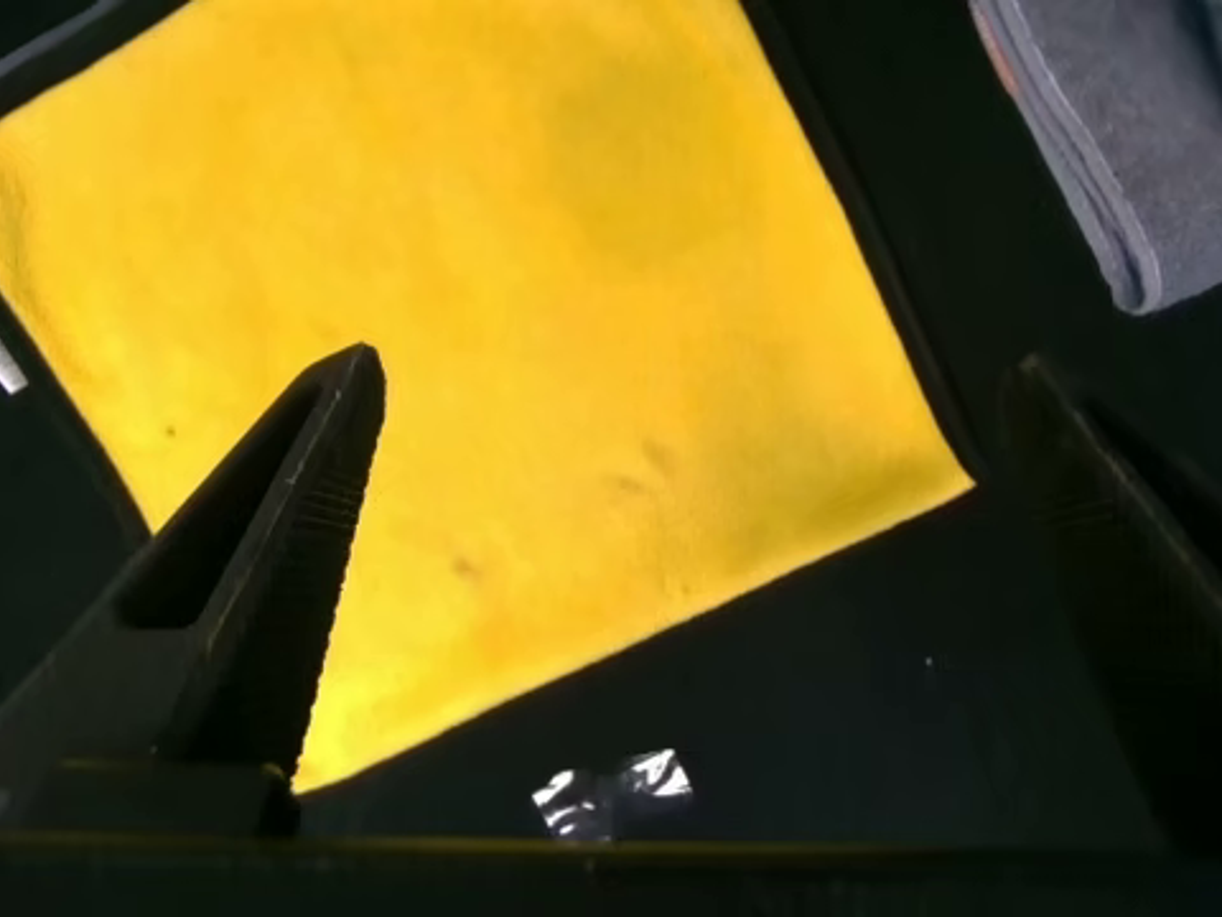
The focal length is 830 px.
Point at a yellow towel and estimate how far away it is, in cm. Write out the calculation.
Position in the image: (500, 187)
Edge pixels: (117, 463), (806, 140)
Size in the image = sqrt((806 - 117)^2 + (463 - 140)^2) = 761 px
Physical size: about 27.6 cm
Distance = focal length * physical size / size in the image = 830 * 27.6 / 761 = 30.1 cm
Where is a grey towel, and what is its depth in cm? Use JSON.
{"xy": [1190, 205], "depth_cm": 26.8}
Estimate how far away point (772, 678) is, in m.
0.303
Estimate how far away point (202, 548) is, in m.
0.087
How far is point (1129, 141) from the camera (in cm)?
26.5
